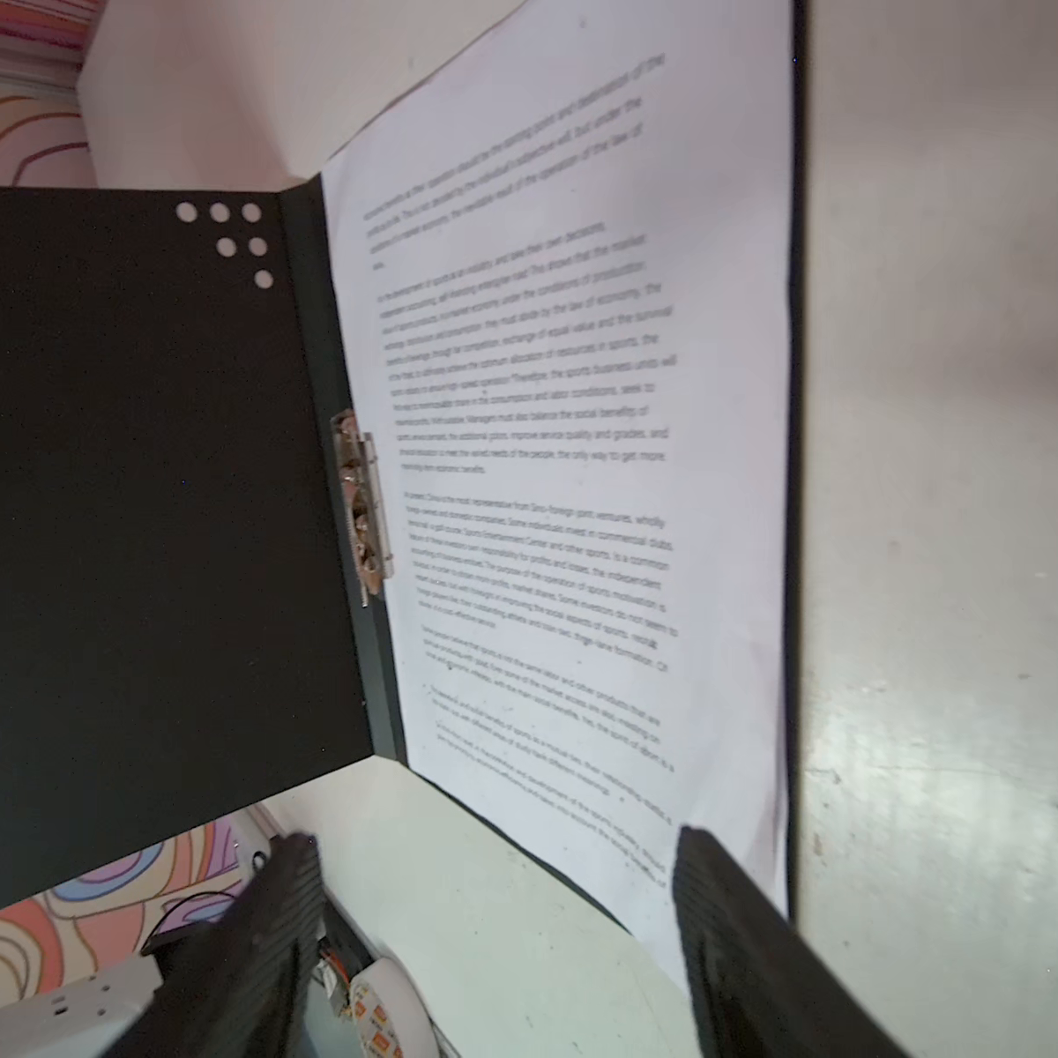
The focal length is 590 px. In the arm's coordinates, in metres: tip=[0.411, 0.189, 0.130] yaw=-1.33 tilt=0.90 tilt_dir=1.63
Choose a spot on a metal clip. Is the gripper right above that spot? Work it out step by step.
Metal clip: pixel (364, 512)
Spot straight below the gripper: (801, 638)
Gap right in the image ≈ -0.221 m
Gap up in the image ≈ -0.016 m (measured in the arm's xy plane; from this camera angle, the point appears above the landing spot)
Image right, in the arm's axes = (cos(yaw), sin(yaw)) = (cos(-1.33), sin(-1.33)) = (0.238, -0.971)
Image up, in the arm's axes = (-sin(yaw), cos(yaw)) = (0.971, 0.238)
Move = gap right · image right + gap up · image up = -0.221 · (0.238, -0.971) + (-0.016) · (0.971, 0.238) = (-0.068, 0.211) m
Target = tip + move = (0.411, 0.189) + (-0.068, 0.211) = (0.343, 0.400) m
Distance to move = √((-0.068)² + 0.211²) = 0.222 m
Lined up (within 0.02 m)? 0.222 ≥ 0.02, so no
